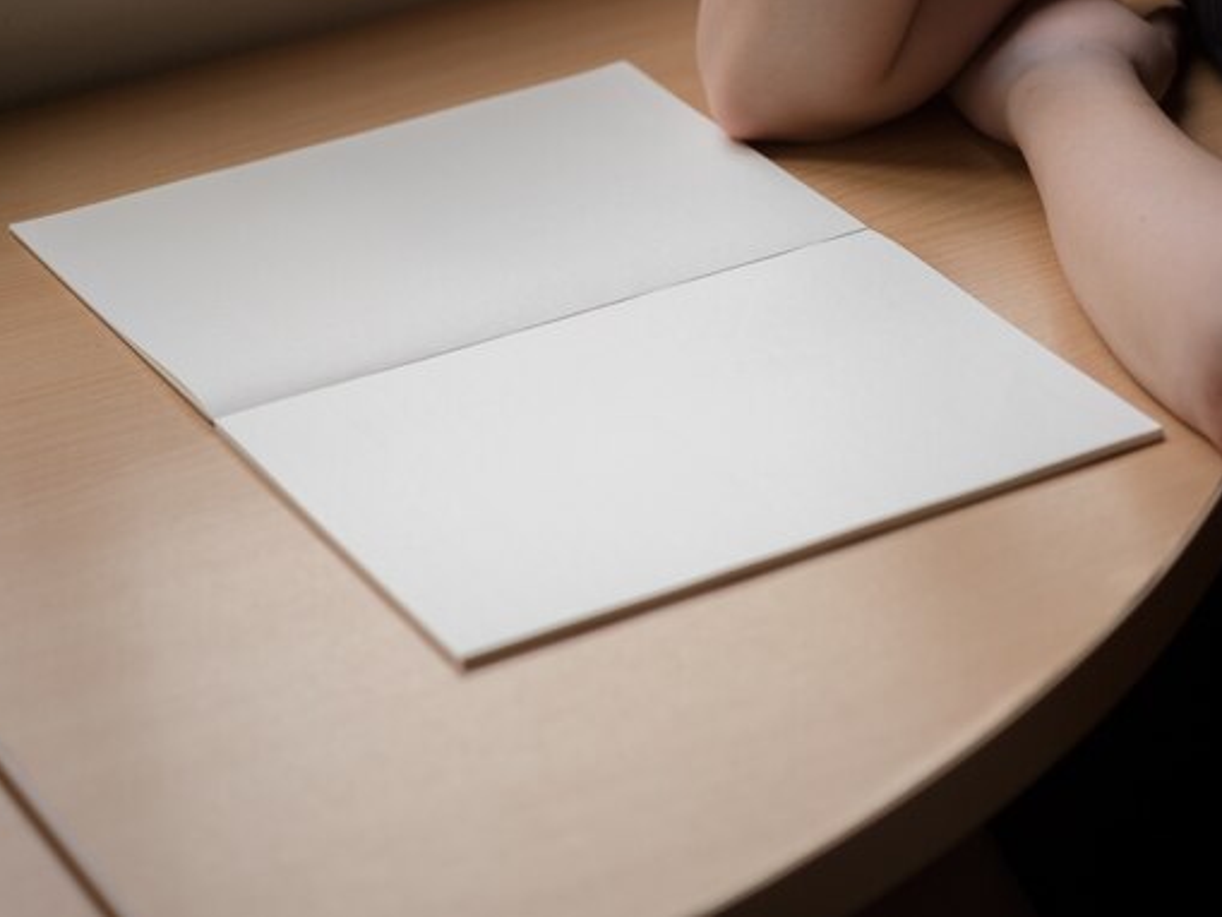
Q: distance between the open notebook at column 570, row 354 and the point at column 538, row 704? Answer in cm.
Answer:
It's about 21.5 centimeters.
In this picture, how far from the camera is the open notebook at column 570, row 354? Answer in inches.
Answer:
It's 48.7 inches away.
